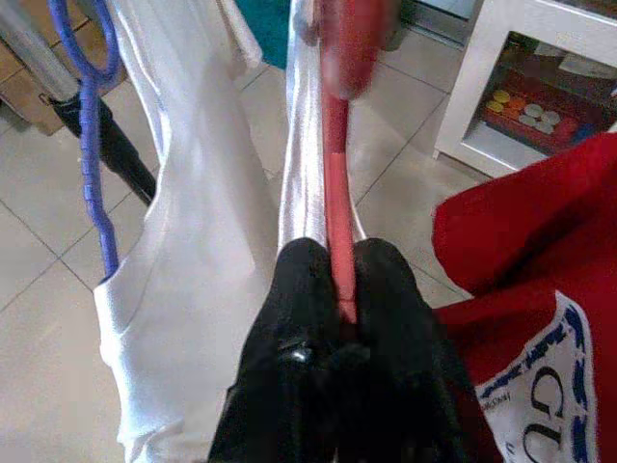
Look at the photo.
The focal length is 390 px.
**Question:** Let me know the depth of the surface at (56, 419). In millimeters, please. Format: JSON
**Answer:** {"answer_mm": 857}

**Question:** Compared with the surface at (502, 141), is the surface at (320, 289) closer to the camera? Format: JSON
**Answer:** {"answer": true}

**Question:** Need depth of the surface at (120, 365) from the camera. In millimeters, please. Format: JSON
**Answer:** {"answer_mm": 183}

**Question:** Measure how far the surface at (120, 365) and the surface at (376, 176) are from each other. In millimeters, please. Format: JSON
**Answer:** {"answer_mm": 998}

